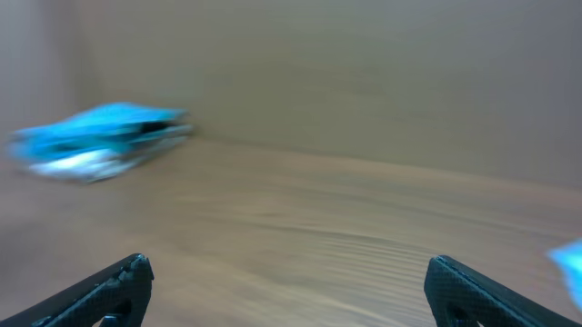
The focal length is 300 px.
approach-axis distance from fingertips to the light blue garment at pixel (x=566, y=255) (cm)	21
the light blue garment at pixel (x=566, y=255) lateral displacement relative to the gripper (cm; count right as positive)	34
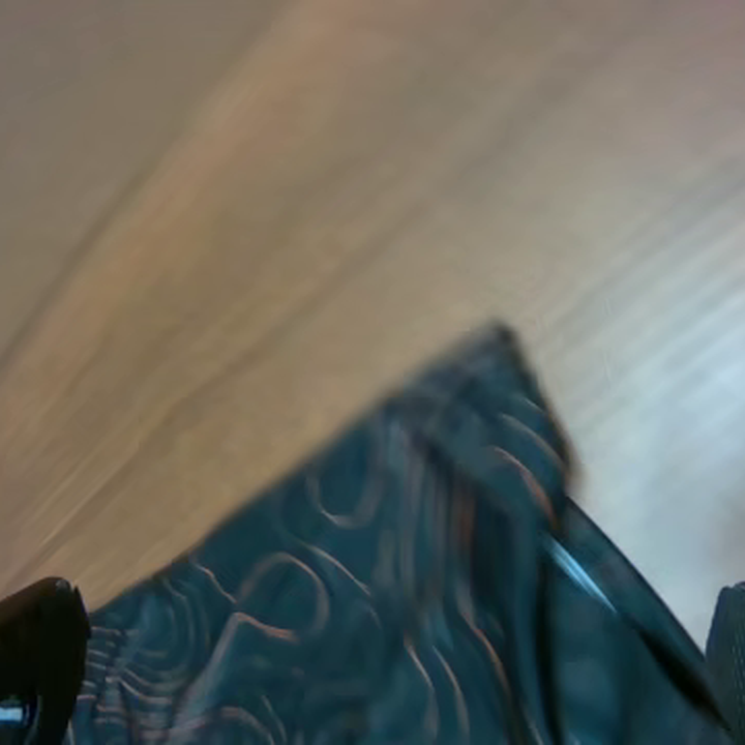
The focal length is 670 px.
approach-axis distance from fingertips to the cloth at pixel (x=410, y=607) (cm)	16
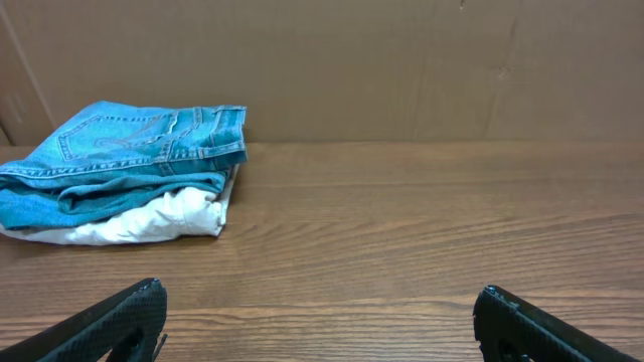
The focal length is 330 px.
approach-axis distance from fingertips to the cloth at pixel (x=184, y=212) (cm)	23
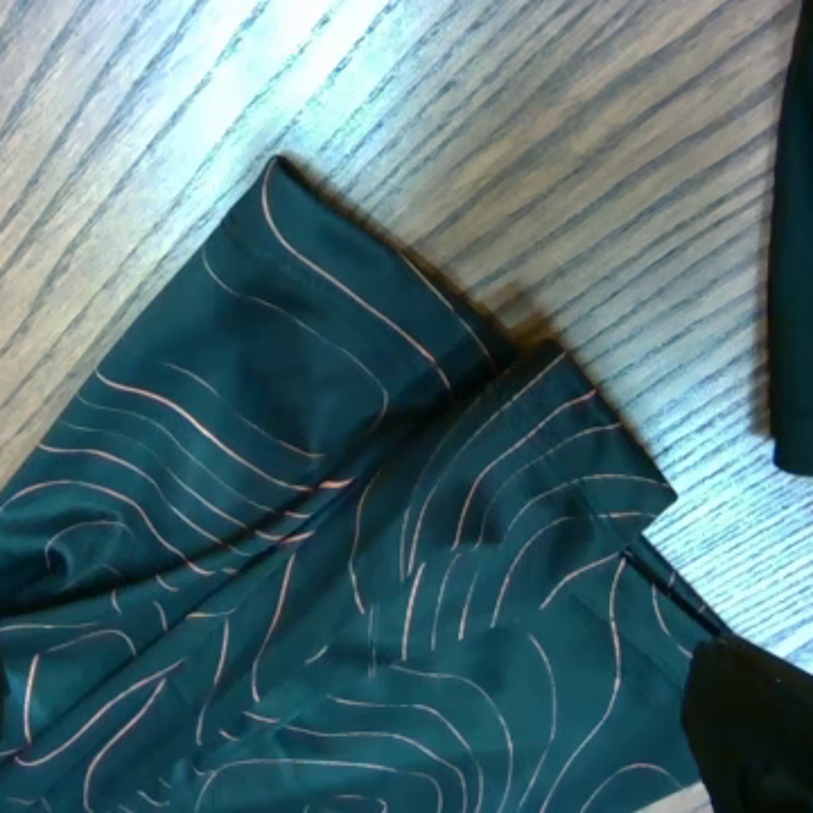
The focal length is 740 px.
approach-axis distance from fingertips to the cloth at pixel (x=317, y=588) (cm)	9
